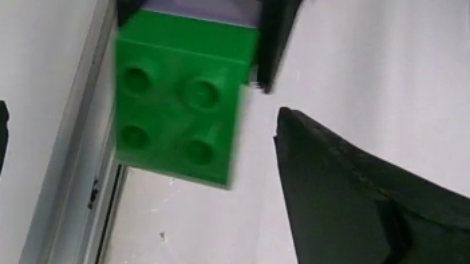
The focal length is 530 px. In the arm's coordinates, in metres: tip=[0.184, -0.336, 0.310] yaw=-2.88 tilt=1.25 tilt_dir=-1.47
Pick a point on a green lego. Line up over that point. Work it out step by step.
Green lego: at (184, 67)
Spot straight below the gripper: (137, 117)
Offset right in the image ~ -0.002 m
Offset up in the image ~ 0.006 m
Image right, in the arm's axes = (cos(yaw), sin(yaw)) = (cos(-2.88), sin(-2.88)) = (-0.966, -0.259)
Image up, in the arm's axes = (-sin(yaw), cos(yaw)) = (0.259, -0.966)
Move = offset right * image right + offset up * image up = -0.002 * (-0.966, -0.259) + 0.006 * (0.259, -0.966) = (0.003, -0.005) m
New position = tip + move = (0.184, -0.336) + (0.003, -0.005) = (0.187, -0.341) m
Length of the move = sqrt(0.003**2 + (-0.005)**2) = 0.006 m
Already lined up (within 0.02 m)? 0.006 < 0.02, so yes
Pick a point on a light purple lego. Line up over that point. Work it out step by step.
Light purple lego: at (173, 0)
Spot straight below the gripper: (137, 117)
Offset right in the image ~ 0.003 m
Offset up in the image ~ 0.029 m
Image right, in the arm's axes = (cos(yaw), sin(yaw)) = (cos(-2.88), sin(-2.88)) = (-0.966, -0.259)
Image up, in the arm's axes = (-sin(yaw), cos(yaw)) = (0.259, -0.966)
Move = offset right * image right + offset up * image up = 0.003 * (-0.966, -0.259) + 0.029 * (0.259, -0.966) = (0.005, -0.029) m
New position = tip + move = (0.184, -0.336) + (0.005, -0.029) = (0.189, -0.365) m
Length of the move = sqrt(0.005**2 + (-0.029)**2) = 0.029 m
Already lined up (within 0.02 m)? 0.029 >= 0.02, so no
